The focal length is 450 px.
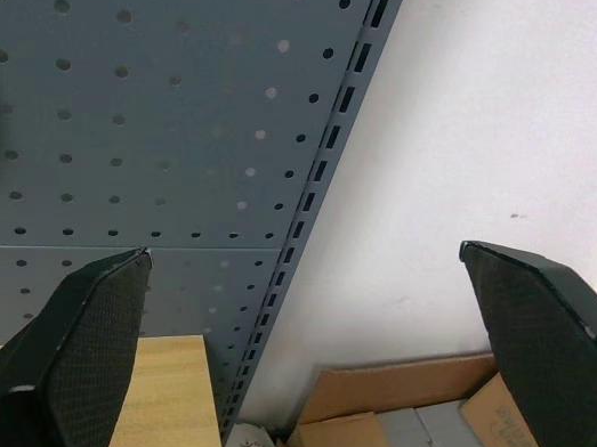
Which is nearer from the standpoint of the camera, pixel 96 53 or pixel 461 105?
pixel 96 53

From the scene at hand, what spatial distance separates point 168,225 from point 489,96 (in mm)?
240

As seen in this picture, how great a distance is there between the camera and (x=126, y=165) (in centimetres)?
23.2

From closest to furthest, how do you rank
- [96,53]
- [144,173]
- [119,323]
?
[119,323], [96,53], [144,173]

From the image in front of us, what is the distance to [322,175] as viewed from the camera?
0.940 feet

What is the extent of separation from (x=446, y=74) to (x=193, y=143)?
17.2cm

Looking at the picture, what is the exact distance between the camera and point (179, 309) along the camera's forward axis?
33.3 cm

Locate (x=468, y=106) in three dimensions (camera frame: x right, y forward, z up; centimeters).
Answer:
(12.1, 32.9, 8.3)

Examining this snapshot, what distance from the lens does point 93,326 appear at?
71mm

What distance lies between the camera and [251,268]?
0.330 m

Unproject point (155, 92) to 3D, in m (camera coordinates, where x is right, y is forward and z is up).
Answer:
(-0.067, 0.208, 0.062)

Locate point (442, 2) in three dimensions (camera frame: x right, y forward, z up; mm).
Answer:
(80, 256, 124)

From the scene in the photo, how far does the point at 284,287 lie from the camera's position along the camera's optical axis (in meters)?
0.367

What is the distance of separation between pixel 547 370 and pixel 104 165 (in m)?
0.214

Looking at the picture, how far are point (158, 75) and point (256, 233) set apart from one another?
5.14 inches

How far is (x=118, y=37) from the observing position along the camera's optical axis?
186mm

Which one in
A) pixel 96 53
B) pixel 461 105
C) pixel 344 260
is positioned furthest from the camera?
pixel 344 260

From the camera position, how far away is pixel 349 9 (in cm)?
21.3

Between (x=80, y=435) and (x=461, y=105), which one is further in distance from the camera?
(x=461, y=105)

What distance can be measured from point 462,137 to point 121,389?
1.066ft

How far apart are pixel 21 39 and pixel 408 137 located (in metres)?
0.243

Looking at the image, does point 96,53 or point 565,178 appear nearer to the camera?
point 96,53

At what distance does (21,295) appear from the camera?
271mm
